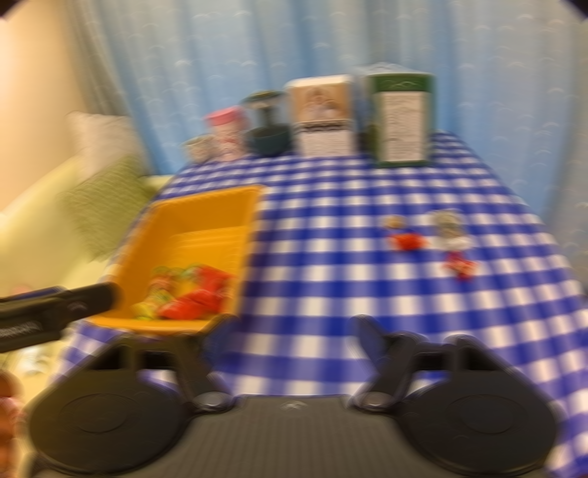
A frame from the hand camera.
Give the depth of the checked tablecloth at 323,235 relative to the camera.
16.6 inches.
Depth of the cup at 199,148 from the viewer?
27.9 inches.
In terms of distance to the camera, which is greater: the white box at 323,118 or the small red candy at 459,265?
The white box.
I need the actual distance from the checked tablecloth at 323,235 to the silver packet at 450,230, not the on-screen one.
7.6 inches.
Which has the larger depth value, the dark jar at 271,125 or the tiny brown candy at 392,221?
The dark jar.
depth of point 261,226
18.3 inches.
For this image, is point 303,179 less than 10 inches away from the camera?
No.
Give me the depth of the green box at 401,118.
18.1 inches.
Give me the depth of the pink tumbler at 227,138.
26.6 inches.
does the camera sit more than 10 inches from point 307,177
Yes.
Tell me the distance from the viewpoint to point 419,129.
18.5 inches.
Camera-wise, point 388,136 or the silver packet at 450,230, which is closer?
The silver packet at 450,230.
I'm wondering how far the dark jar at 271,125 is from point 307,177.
8.4 inches.
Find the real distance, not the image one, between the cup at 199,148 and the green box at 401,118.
21.2 inches.
